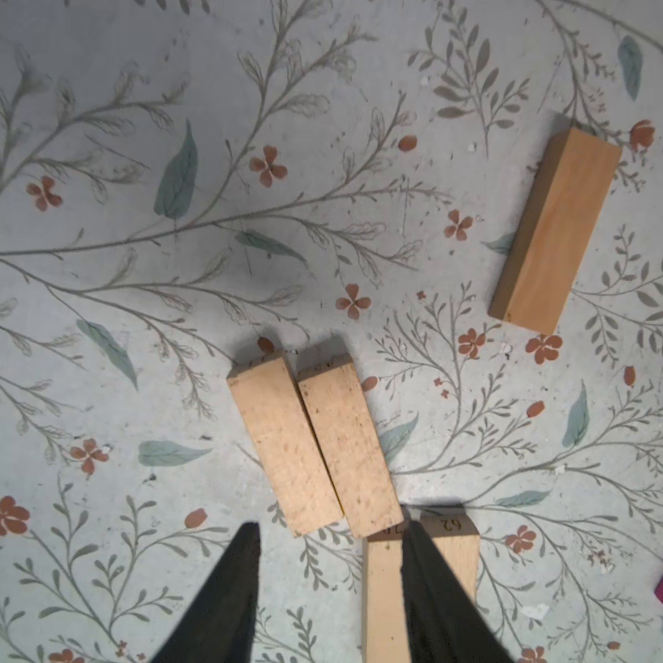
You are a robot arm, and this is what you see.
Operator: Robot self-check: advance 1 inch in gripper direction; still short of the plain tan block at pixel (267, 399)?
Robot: yes
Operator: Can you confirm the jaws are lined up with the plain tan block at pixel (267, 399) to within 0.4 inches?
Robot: no
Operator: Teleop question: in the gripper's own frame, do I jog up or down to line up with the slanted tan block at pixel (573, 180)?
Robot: up
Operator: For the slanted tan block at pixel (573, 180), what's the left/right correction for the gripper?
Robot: right 3.8 inches
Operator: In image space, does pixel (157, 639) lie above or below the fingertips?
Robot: below
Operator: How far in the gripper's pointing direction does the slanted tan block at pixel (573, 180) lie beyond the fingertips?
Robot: approx. 3.7 inches
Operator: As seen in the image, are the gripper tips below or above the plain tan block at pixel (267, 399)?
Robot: below
